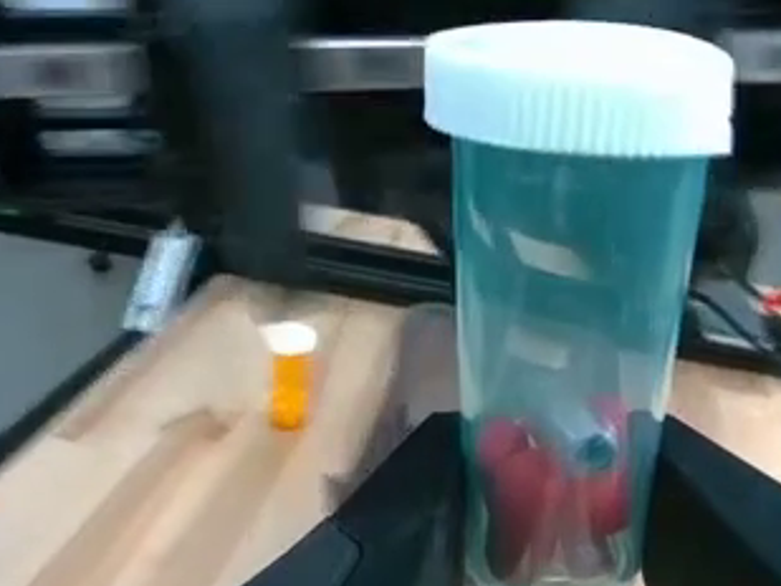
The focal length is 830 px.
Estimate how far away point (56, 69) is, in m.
0.148
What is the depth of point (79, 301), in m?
2.308
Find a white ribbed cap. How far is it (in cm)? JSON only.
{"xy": [587, 89], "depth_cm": 6.9}
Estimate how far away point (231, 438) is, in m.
0.485
